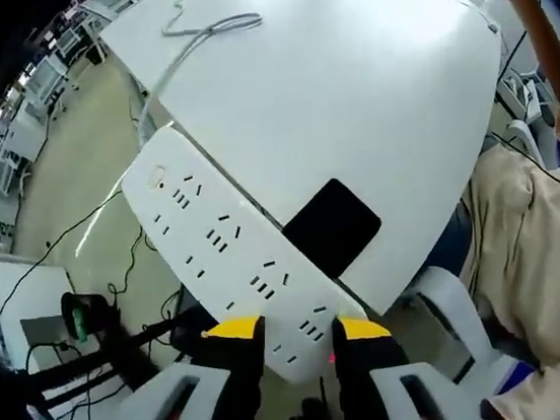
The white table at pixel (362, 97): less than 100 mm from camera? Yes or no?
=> no
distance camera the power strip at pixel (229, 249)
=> 132 mm
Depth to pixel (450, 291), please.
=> 197 mm
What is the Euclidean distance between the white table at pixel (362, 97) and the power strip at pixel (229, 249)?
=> 170 mm
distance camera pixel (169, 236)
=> 139 mm
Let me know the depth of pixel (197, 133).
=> 167 mm
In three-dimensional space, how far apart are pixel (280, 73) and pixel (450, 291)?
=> 328 mm
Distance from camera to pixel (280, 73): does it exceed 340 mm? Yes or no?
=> no
